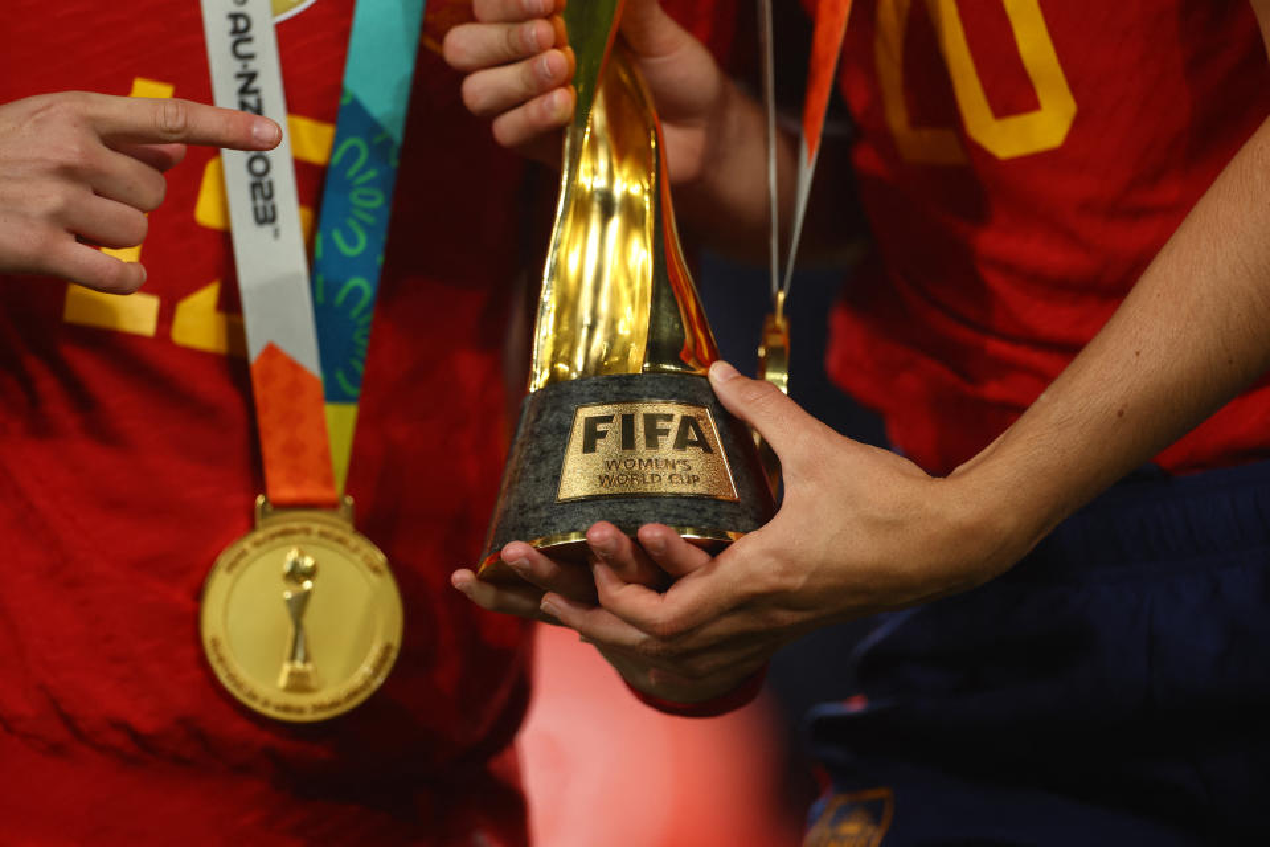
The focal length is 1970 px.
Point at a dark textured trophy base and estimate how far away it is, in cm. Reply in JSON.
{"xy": [630, 461], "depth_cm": 75.7}
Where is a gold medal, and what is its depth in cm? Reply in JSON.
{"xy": [300, 614], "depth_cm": 90.7}
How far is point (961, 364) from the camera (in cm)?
95.2
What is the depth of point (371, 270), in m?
0.94
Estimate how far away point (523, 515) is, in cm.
76.8
